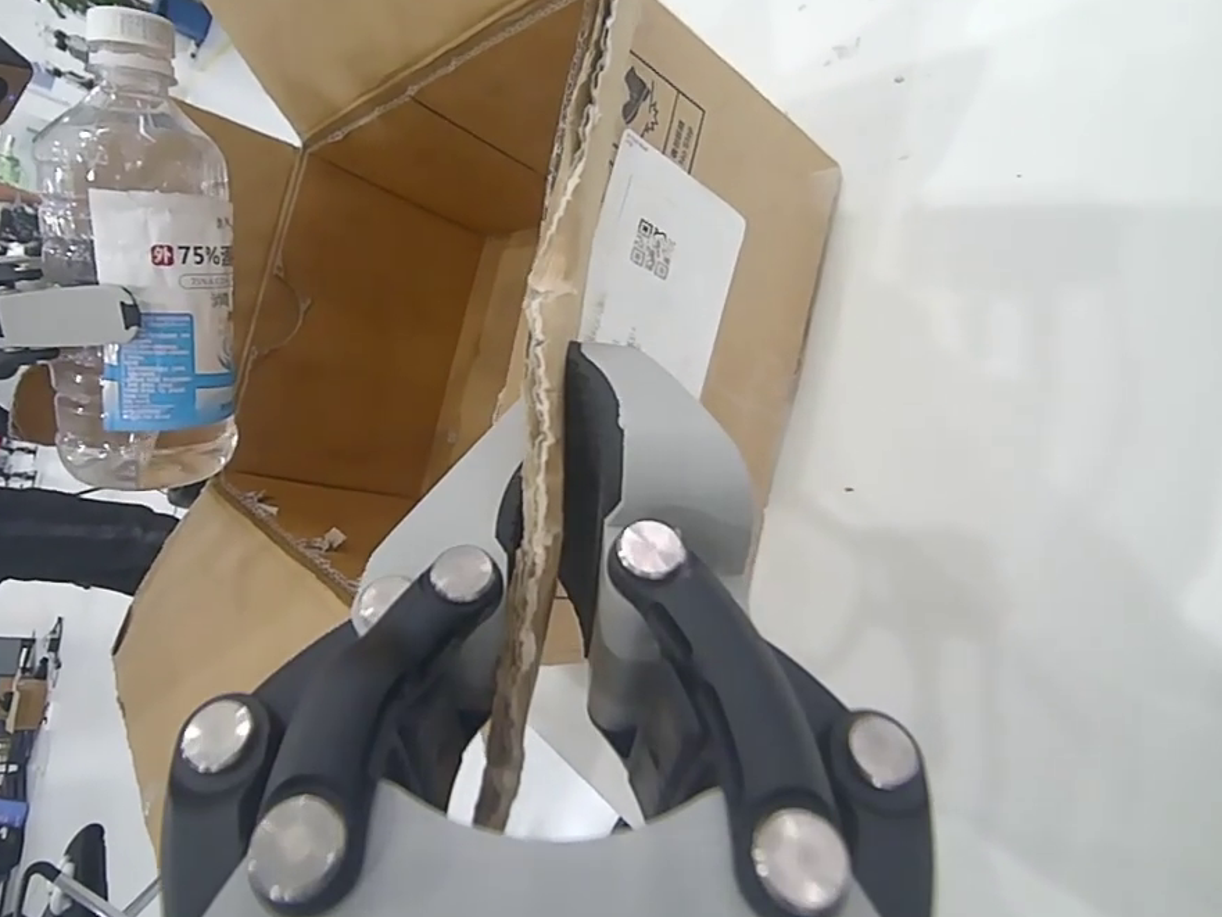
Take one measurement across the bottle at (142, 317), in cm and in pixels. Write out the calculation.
Physical size ≈ 18.8 cm
Endpoints: (118, 9), (156, 489)
Size in the image = √((156 − 118)² + (489 − 9)²) = 482 px
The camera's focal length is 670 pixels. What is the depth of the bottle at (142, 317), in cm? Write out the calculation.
Depth = focal length × physical size / size in the image = 670 × 18.8 / 482 = 26.1 cm
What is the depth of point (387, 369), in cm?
49.4
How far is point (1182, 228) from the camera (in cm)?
20.7
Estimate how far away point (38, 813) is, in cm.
350.0
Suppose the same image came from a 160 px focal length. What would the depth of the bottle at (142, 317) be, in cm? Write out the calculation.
Depth = focal length × physical size / size in the image = 160 × 18.8 / 482 = 6.2 cm
